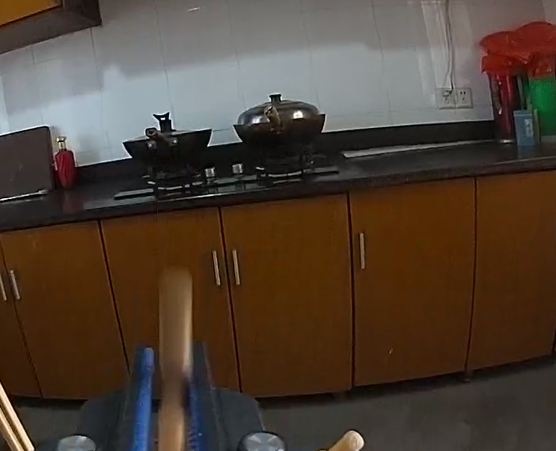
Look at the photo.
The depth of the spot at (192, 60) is 1.74 m.
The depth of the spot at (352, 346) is 1.42 m.
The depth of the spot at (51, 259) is 1.33 m.
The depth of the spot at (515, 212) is 1.31 m.
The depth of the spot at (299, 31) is 1.72 m.
